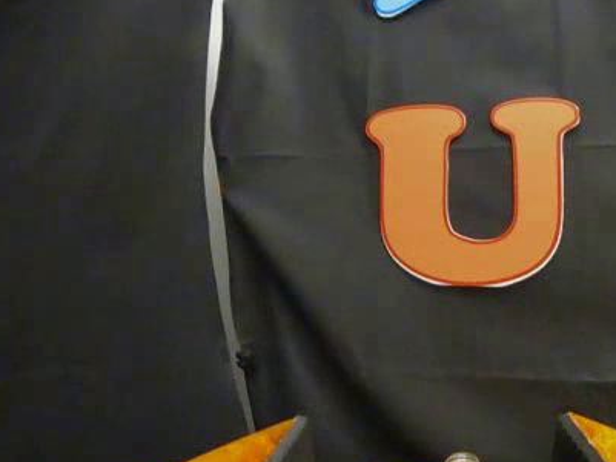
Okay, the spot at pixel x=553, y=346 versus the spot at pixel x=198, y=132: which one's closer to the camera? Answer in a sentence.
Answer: Measured from the camera, the closer of the spot at pixel x=553, y=346 and the spot at pixel x=198, y=132 is the spot at pixel x=553, y=346.
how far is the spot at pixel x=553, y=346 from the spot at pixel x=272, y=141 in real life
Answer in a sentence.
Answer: The segment joining the spot at pixel x=272, y=141 and the spot at pixel x=553, y=346 has a length of 56 centimeters.
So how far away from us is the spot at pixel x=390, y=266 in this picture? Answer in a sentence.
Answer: From the viewpoint of this photo, the spot at pixel x=390, y=266 is 70 centimeters away.
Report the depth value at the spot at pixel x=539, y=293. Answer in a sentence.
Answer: The distance from the camera to the spot at pixel x=539, y=293 is 59 centimeters.
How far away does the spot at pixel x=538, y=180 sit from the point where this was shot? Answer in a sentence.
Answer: The spot at pixel x=538, y=180 is at a depth of 59 centimeters.
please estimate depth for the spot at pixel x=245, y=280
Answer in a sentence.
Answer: The distance between the lens and the spot at pixel x=245, y=280 is 85 centimeters.
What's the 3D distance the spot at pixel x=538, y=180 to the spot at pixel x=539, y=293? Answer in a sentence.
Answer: Measured in 3D, the distance from the spot at pixel x=538, y=180 to the spot at pixel x=539, y=293 is 17 centimeters.
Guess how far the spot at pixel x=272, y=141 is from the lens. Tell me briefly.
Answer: The depth of the spot at pixel x=272, y=141 is 80 centimeters.
